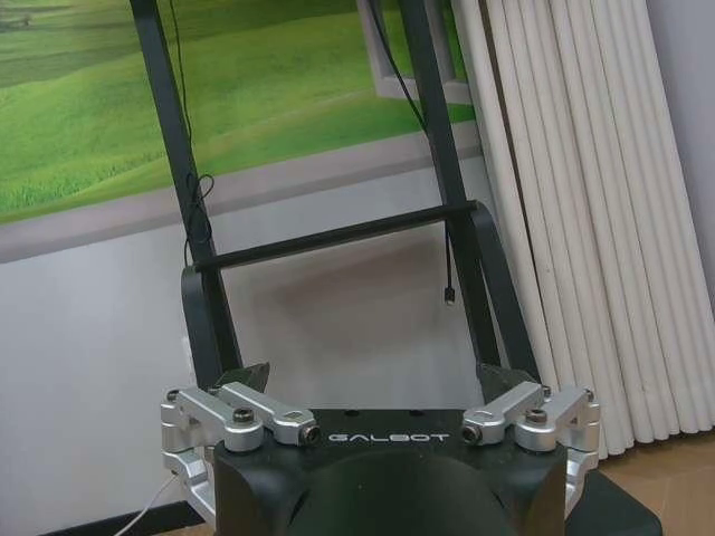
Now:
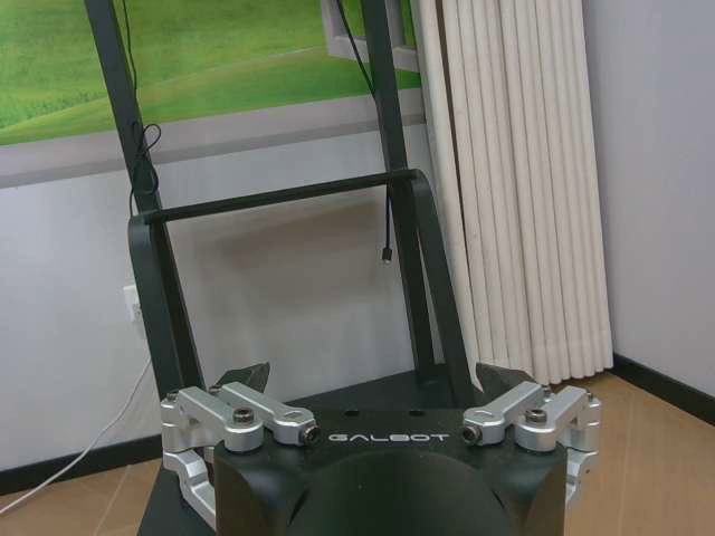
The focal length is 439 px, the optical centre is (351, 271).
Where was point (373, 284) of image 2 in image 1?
[437, 327]
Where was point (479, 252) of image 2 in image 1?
[554, 288]
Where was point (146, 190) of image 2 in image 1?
[201, 239]
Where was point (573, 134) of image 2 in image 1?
[653, 151]
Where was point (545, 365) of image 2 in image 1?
[646, 417]
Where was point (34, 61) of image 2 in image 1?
[105, 129]
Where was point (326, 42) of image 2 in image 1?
[375, 84]
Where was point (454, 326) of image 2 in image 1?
[531, 372]
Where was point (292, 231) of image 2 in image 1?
[347, 275]
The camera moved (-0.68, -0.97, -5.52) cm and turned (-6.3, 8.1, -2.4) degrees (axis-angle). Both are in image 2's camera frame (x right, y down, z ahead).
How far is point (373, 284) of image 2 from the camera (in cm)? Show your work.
Match in image 1: (437, 327)
Lens distortion: small
Without the rotation = (437, 327) rotated by (6.3, -8.1, 2.4) degrees = (372, 280)
Disparity in y = 280 - 284 = -4 px, too small to triangulate
Depth ~ 111.2 cm
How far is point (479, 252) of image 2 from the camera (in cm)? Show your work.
Match in image 1: (554, 288)
Lens distortion: small
Without the rotation = (554, 288) rotated by (6.3, -8.1, 2.4) degrees = (483, 247)
Disparity in y = 247 - 252 = -5 px, too small to triangulate
Depth ~ 98.5 cm
